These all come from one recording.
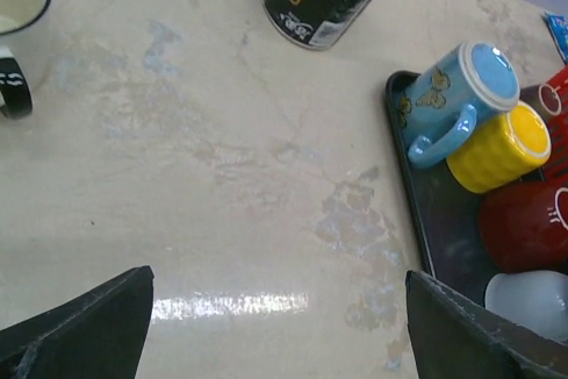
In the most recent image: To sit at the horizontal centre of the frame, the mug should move left.
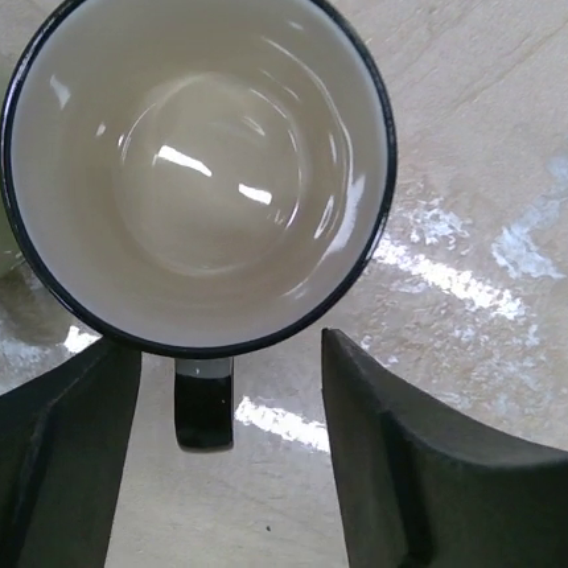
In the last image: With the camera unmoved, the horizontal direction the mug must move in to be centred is right.
